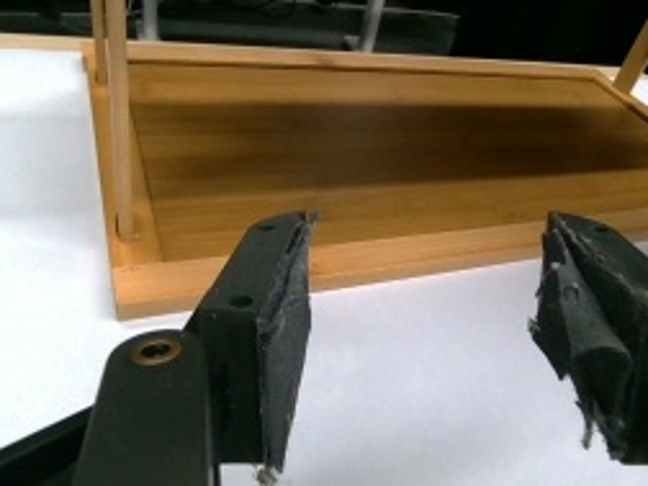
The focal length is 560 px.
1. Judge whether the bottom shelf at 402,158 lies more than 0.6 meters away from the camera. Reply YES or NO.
NO
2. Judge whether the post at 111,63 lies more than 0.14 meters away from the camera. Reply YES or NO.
YES
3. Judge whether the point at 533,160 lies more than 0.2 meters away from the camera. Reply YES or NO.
YES
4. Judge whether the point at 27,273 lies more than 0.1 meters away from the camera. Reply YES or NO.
YES
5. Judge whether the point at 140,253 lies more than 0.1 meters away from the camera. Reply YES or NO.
YES
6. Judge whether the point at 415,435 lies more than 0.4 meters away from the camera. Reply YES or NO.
NO
